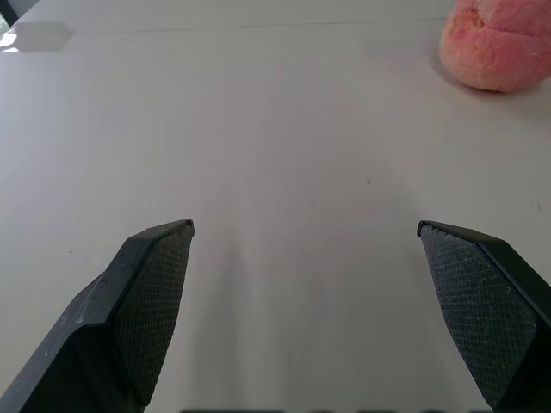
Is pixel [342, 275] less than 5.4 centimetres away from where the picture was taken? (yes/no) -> No.
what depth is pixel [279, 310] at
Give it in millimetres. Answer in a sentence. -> Measured from the camera, pixel [279, 310] is 125 millimetres away.
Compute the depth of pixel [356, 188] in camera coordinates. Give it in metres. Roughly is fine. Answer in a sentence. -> The range from the camera to pixel [356, 188] is 0.16 metres.
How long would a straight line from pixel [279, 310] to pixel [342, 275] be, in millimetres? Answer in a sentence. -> The vector from pixel [279, 310] to pixel [342, 275] has a length of 27 millimetres.
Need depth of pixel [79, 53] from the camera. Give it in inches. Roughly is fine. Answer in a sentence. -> In camera coordinates, pixel [79, 53] has a depth of 11 inches.
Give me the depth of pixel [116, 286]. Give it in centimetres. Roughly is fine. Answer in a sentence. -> In camera coordinates, pixel [116, 286] has a depth of 6 centimetres.
